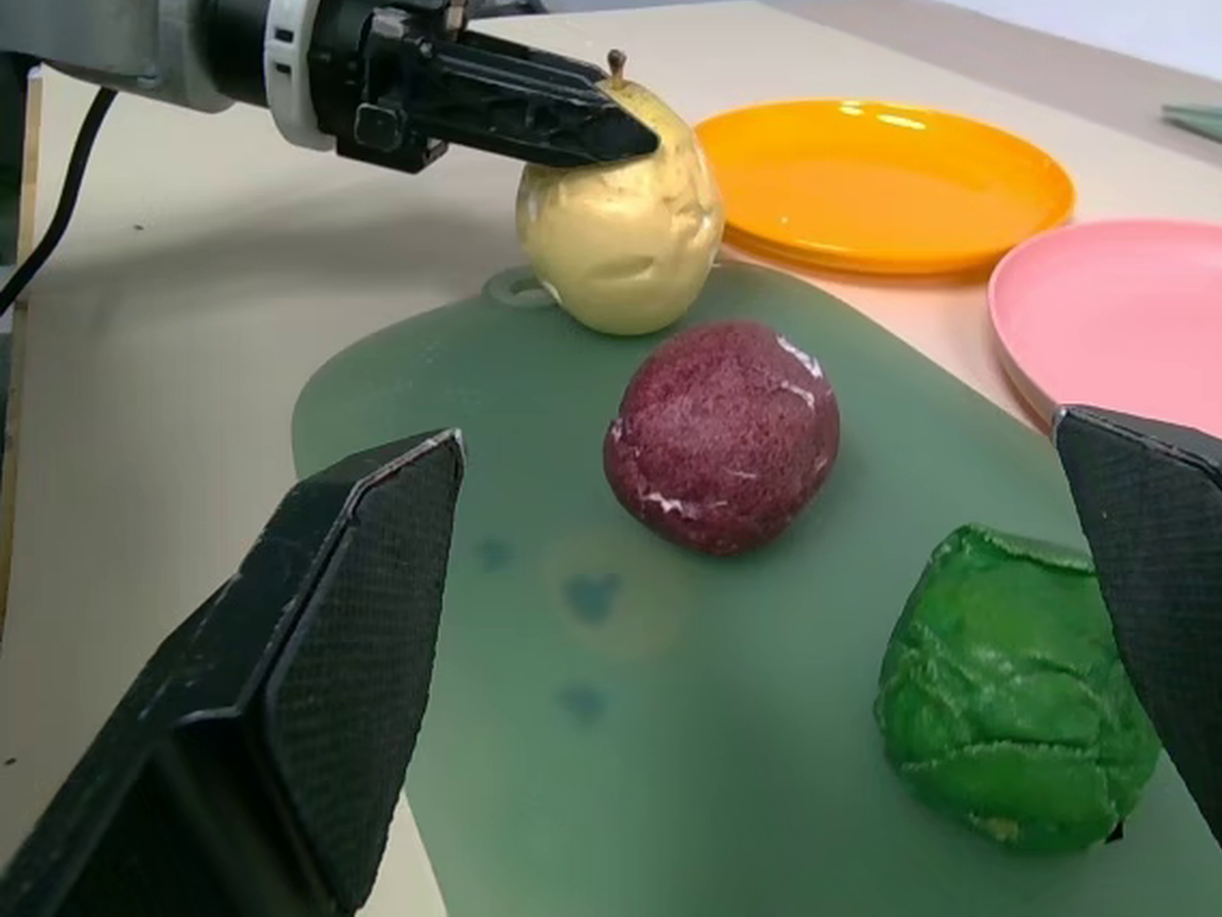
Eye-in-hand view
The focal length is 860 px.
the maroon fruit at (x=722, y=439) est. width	5.5 cm.
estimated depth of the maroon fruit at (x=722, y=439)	20.2 cm.
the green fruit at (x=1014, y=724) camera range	14.9 cm.
